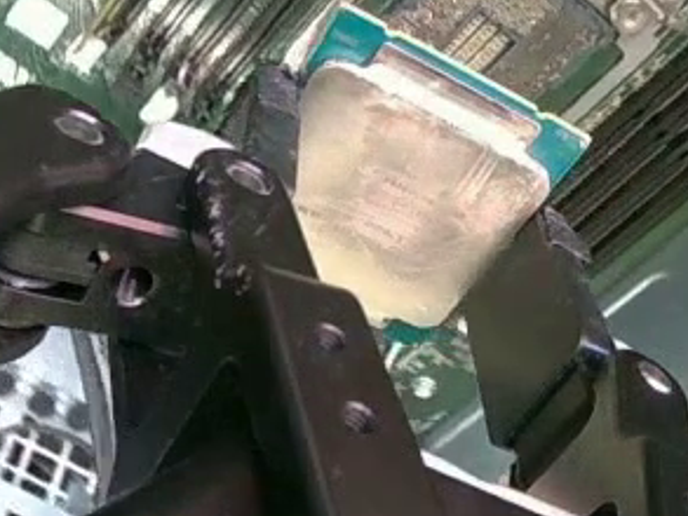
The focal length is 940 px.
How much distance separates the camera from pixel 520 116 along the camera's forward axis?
14.3cm

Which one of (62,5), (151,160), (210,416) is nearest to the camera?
(210,416)

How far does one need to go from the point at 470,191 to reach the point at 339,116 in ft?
0.08

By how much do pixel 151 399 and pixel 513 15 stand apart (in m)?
0.17

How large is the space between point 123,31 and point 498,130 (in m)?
0.13

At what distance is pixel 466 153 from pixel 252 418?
71 mm

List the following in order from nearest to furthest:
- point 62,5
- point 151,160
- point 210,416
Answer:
point 210,416
point 151,160
point 62,5

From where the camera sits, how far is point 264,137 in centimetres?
12.8

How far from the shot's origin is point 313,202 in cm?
15.0

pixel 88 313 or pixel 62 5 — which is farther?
pixel 62 5

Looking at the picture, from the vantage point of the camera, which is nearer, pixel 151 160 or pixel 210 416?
pixel 210 416

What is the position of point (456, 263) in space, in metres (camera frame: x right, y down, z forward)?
(0.019, 0.001, 0.156)

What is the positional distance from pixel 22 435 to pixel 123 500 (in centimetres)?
27.9

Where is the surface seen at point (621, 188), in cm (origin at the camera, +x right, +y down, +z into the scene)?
(8.2, -2.1, 27.7)

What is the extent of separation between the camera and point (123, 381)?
10.6 centimetres

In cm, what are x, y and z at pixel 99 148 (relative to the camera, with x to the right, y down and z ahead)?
(-2.7, -1.2, 10.3)

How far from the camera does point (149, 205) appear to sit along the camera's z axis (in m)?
0.11

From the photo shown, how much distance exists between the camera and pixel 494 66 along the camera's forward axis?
25.2 cm

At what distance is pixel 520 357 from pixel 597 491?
3.7 cm

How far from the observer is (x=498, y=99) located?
142mm

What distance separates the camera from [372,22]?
0.14 metres

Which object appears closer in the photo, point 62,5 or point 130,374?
point 130,374

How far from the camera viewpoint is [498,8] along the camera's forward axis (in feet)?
0.79
